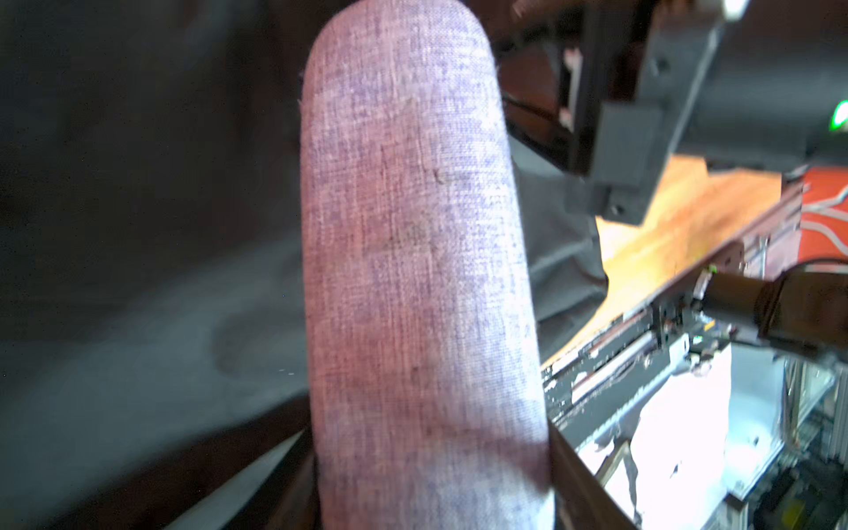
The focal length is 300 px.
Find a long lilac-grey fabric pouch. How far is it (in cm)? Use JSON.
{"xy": [413, 275], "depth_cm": 7.2}
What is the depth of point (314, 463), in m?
0.075
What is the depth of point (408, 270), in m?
0.072
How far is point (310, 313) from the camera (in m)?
0.079
